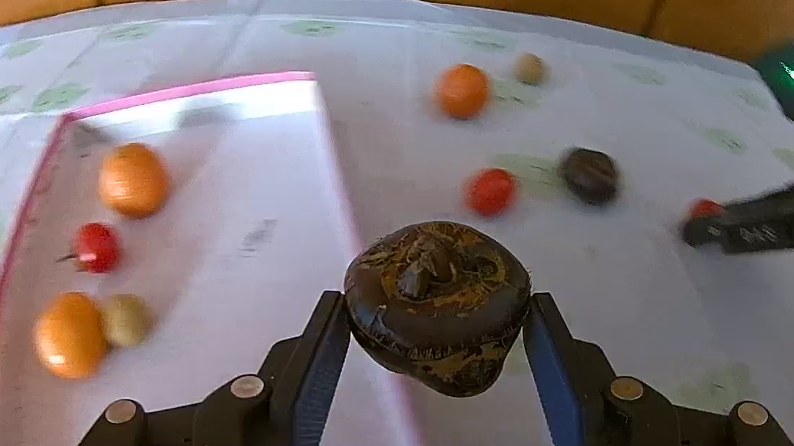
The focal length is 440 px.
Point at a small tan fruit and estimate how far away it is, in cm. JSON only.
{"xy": [125, 319], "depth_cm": 14.5}
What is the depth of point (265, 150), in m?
0.256
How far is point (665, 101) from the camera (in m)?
0.397
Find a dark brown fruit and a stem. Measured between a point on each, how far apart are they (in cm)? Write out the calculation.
Dark brown fruit: pixel (436, 306), depth ≈ 9.9 cm
Stem: pixel (68, 257), depth ≈ 17.6 cm
Difference in the image plane ≈ 19.9 cm
Depth difference = 17.6 - 9.9 = 7.7 cm
Distance = sqrt(difference in the image plane^2 + depth difference^2) = sqrt(19.9^2 + 7.7^2) = 21.3 cm
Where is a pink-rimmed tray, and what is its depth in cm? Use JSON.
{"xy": [178, 97], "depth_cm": 25.1}
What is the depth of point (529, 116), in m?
0.336
